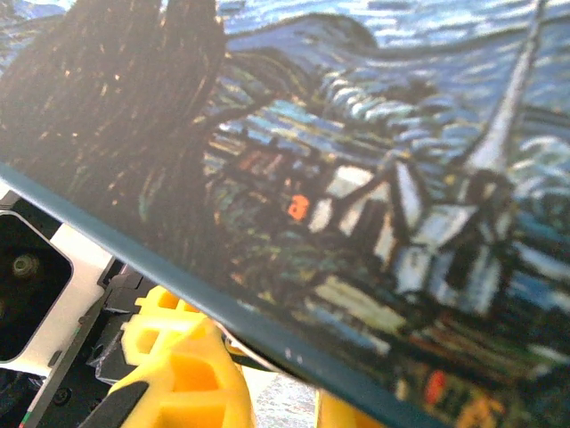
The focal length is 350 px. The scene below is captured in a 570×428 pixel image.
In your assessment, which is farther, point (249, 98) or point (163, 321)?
point (163, 321)

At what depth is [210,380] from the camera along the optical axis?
71mm

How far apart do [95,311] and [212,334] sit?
97 mm

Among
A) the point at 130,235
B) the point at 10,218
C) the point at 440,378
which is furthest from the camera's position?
the point at 10,218

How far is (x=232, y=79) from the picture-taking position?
0.072 meters

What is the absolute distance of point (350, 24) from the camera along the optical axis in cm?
6.8

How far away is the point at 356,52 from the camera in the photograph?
0.066 metres

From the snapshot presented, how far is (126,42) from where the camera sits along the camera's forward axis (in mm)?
83

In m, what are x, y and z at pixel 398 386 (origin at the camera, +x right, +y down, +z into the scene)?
(0.016, 0.025, 0.049)

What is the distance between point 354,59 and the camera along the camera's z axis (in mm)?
65

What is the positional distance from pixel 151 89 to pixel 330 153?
0.146 ft

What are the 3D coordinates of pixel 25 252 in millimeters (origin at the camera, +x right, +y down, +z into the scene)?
(-94, 15, 124)

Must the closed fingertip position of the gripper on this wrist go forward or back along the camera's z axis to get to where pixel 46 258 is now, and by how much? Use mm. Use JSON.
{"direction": "forward", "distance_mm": 38}

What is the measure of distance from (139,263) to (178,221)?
0.036 feet

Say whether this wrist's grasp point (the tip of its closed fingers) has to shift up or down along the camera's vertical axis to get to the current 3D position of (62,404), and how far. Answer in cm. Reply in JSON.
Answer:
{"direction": "down", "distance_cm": 3.9}

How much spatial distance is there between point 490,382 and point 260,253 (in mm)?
38

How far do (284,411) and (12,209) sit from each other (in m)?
0.252

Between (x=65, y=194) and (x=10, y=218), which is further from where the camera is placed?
(x=10, y=218)

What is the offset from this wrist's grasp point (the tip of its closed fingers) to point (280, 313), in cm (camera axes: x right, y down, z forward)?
(-0.2, -1.9, -3.7)

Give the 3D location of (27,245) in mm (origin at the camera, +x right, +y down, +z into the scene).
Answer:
(-94, 12, 124)

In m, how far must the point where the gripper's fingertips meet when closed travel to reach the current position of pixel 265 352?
0.040

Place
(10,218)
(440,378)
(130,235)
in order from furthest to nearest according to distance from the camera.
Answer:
(10,218), (130,235), (440,378)

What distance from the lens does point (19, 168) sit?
0.082 m

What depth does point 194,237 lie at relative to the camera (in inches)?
2.53

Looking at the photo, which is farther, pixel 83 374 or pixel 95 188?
pixel 83 374

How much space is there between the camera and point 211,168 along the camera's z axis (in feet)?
0.221

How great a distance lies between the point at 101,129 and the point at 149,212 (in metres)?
0.025
